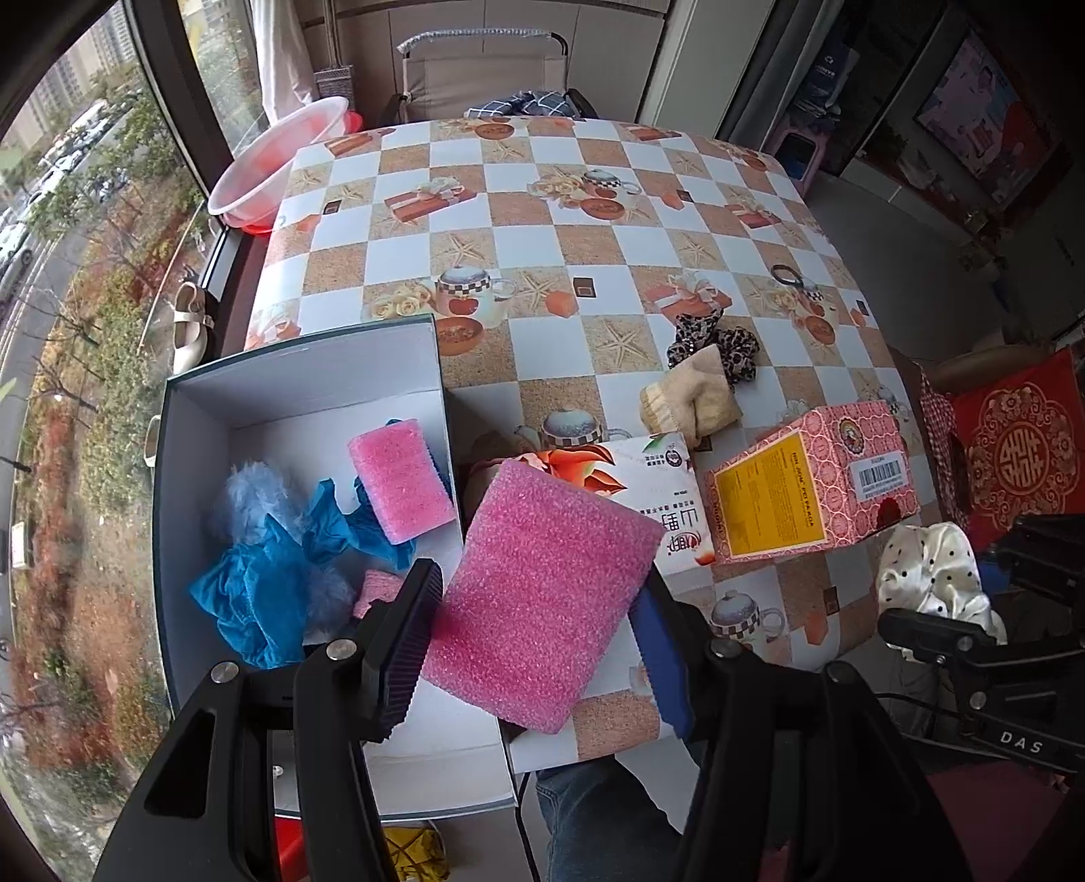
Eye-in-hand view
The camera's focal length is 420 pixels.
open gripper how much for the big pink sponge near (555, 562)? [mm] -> 44 millimetres
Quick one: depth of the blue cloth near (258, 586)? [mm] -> 190 millimetres
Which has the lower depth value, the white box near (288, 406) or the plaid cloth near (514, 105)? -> the white box
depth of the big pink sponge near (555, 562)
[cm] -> 10.1 centimetres
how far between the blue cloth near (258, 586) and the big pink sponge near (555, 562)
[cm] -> 18.8 centimetres
